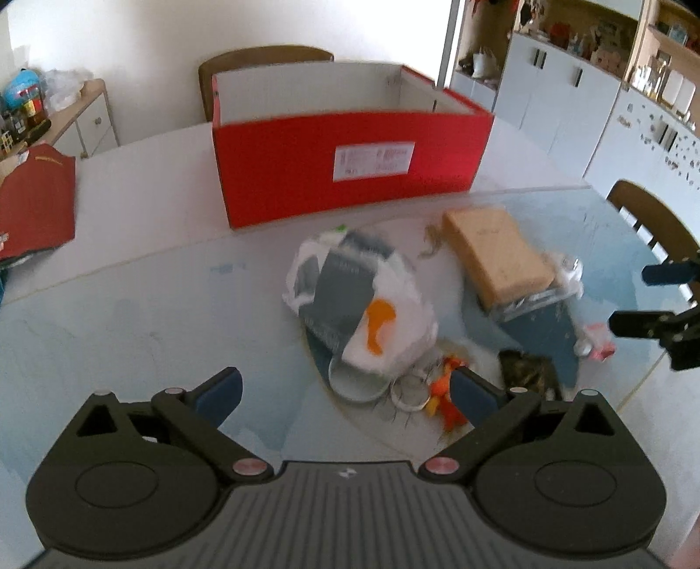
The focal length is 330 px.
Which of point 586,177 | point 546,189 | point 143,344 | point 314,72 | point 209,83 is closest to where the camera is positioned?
point 143,344

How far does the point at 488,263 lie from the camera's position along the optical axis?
0.847ft

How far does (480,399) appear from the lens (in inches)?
4.09

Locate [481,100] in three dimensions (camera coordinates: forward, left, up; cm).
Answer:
(226.7, -116.4, 162.1)

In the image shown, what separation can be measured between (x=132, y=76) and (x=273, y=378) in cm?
113.9

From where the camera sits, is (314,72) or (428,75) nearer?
(314,72)

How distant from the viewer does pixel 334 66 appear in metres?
0.376

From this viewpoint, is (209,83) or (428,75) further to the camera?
(428,75)

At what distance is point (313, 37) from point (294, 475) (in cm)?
122.4

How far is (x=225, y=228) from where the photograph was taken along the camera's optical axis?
0.984 ft

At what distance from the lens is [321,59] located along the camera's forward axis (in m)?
0.883

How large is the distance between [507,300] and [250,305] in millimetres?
210

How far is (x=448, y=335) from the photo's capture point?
0.241 m

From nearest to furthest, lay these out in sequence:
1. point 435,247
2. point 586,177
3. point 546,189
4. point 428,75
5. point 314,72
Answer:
point 435,247, point 314,72, point 546,189, point 428,75, point 586,177

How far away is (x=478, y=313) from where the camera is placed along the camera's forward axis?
256 millimetres

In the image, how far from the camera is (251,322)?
237mm

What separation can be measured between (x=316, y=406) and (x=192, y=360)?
0.094 metres

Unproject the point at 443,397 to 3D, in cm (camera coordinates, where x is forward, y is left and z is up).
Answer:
(19.6, -6.3, -6.8)

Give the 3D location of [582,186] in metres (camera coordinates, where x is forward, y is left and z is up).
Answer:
(0.444, -0.420, 0.185)

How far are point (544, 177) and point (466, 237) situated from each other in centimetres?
29.7

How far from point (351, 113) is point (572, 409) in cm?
25.1

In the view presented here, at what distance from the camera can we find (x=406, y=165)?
305mm

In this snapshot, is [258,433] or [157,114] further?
[157,114]
